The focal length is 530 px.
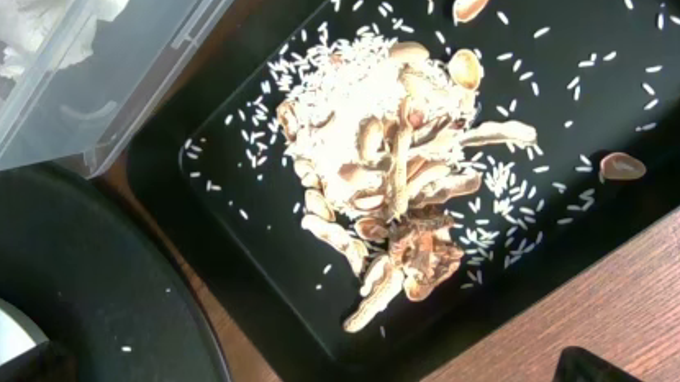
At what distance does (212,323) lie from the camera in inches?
12.95

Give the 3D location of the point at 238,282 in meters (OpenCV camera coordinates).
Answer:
(-0.058, 0.052, 0.302)

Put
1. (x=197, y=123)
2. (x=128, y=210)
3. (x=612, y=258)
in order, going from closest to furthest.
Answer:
(x=612, y=258) < (x=197, y=123) < (x=128, y=210)

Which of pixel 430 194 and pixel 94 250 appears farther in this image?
pixel 94 250

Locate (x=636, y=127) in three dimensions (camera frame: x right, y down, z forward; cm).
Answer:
(13.8, -3.0, 25.4)

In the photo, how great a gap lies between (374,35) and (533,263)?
0.140m

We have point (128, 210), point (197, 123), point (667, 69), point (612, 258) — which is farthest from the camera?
point (128, 210)

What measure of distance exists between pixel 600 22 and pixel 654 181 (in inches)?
3.05

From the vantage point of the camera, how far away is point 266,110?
0.294 m

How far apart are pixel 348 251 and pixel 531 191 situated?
0.100 metres

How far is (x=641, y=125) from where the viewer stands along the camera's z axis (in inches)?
9.98

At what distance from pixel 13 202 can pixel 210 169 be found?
153mm

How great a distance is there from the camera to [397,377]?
0.901 feet

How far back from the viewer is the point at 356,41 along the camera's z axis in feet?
0.907

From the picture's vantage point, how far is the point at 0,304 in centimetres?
35.8

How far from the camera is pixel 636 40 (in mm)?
248

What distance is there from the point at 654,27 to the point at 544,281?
0.413ft

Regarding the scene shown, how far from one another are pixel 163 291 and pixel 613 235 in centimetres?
25.2

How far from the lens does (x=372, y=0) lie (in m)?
0.272

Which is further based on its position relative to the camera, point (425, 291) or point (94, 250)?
point (94, 250)

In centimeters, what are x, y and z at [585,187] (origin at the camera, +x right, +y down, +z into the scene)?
(11.8, -0.2, 26.4)

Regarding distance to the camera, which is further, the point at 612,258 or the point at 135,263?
the point at 135,263

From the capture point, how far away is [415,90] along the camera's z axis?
0.270 meters
